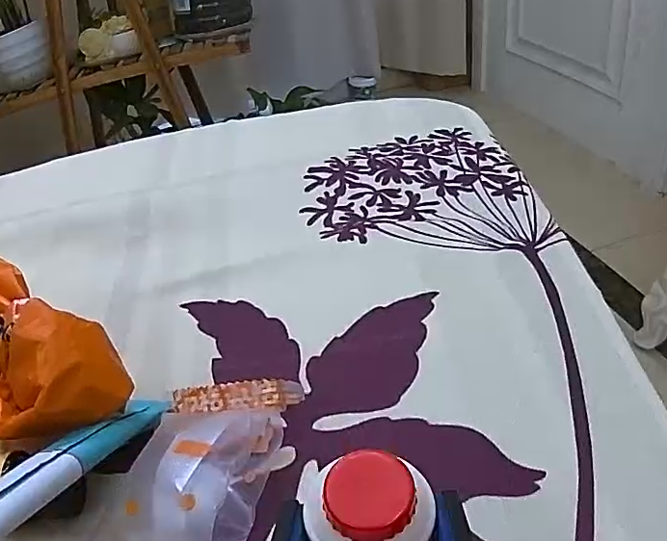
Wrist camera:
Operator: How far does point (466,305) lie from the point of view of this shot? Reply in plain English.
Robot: It's about 0.212 metres away.
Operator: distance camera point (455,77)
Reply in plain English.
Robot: Point (455,77) sits about 2.088 metres away.
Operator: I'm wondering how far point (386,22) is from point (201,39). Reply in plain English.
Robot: 1.006 metres or so.
